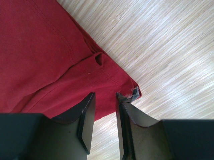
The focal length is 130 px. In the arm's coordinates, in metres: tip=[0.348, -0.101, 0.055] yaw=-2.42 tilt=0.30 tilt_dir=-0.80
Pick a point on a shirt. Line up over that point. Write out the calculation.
Shirt: pixel (40, 60)
Where the gripper would land: (106, 78)
Error right in the image ≈ -0.083 m
Error up in the image ≈ 0.027 m
Image right, in the arm's axes = (cos(yaw), sin(yaw)) = (cos(-2.42), sin(-2.42)) = (-0.751, -0.661)
Image up, in the arm's axes = (-sin(yaw), cos(yaw)) = (0.661, -0.751)
Move = error right × image right + error up × image up = -0.083 × (-0.751, -0.661) + 0.027 × (0.661, -0.751) = (0.080, 0.035) m
Goal = tip + move = (0.348, -0.101) + (0.080, 0.035) = (0.428, -0.066) m
Distance to move = √(0.080² + 0.035²) = 0.087 m
Lined up already (within 0.02 m)? 0.087 ≥ 0.02, so no
